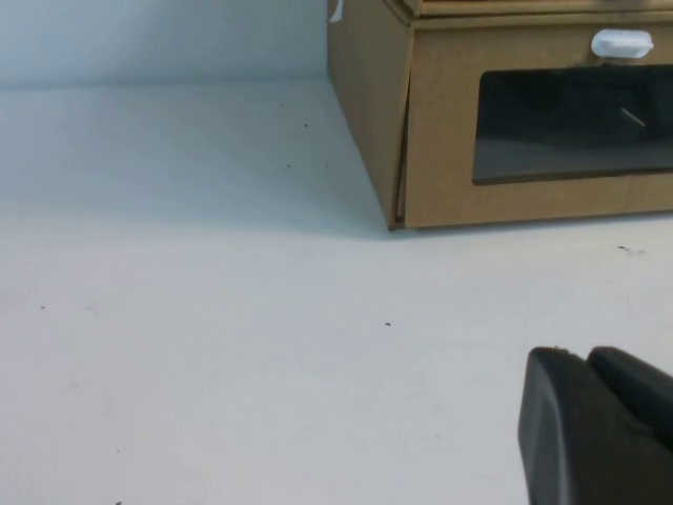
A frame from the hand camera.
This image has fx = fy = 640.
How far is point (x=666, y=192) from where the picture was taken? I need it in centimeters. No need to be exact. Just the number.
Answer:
43
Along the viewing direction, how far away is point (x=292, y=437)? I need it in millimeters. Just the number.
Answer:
287
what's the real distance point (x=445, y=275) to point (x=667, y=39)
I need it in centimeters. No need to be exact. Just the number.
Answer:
19
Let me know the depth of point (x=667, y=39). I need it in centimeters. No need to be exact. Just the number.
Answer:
37
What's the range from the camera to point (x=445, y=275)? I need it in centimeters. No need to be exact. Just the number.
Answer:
39
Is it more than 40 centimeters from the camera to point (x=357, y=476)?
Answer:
No
